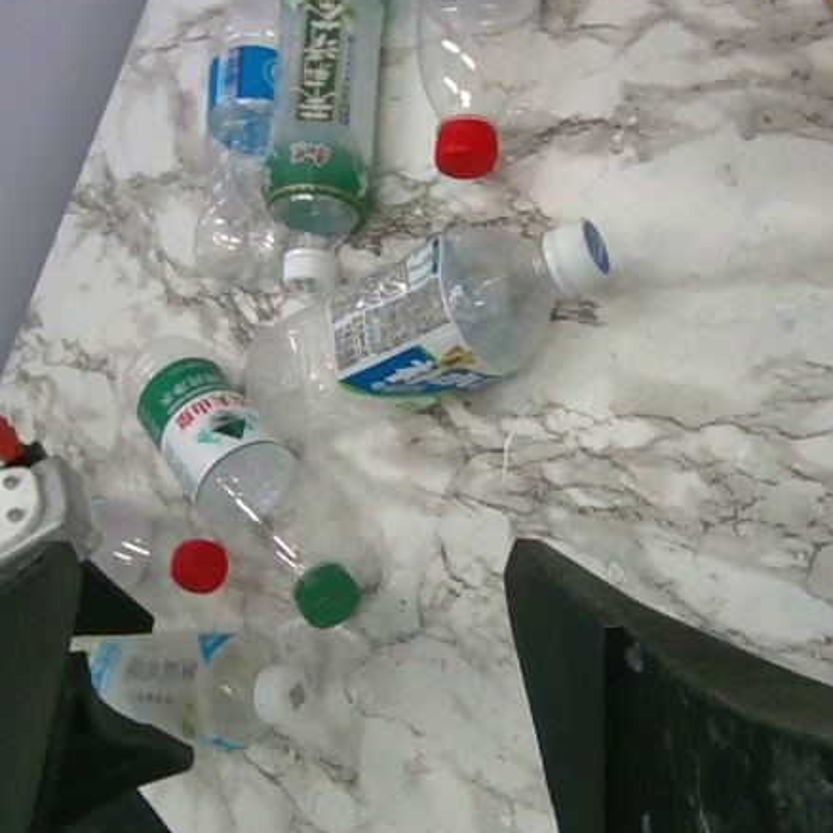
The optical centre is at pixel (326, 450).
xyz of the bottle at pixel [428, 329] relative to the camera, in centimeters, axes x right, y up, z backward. (4.7, 5.5, -37.4)
